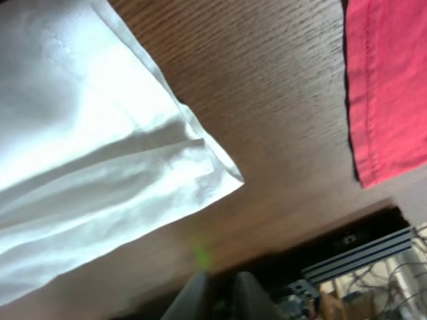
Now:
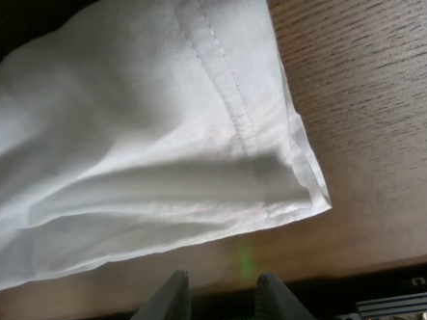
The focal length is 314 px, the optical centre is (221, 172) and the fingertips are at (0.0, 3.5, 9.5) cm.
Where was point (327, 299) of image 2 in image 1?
[274, 271]
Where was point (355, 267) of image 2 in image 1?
[292, 238]
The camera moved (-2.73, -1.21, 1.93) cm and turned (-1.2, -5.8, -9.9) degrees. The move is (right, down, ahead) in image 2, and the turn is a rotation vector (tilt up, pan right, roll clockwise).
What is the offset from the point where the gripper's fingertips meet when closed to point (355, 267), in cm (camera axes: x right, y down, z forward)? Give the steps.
Match in image 1: (292, 238)
Lens distortion: small
Without the rotation = (292, 238) rotated by (1.2, 5.8, 9.9) degrees = (313, 247)
Shift in x = 313 - 355 = -42 px
Pixels from centre = 313 - 221 = 92 px
Depth = (focal length * move right - pixels from centre * move ahead) / shift = (314 * (-2.73) - 92 * 1.93) / (-42) = (-857.22 - 177.56) / (-42) = -1034.78 / (-42) = 24.6 cm
Right of the camera = (x - centre x) * depth / focal length = (355 - 221) * 24.6 / 314 = 10.5 cm
Down from the camera = (y - centre y) * depth / focal length = (267 - 172) * 24.6 / 314 = 7.4 cm
From the fingertips = (right, down, depth) - fingertips = (10.5, 7.4, 24.6) - (0.0, 3.5, 9.5) = (10.5, 3.9, 15.1) cm
Between the fingers? no
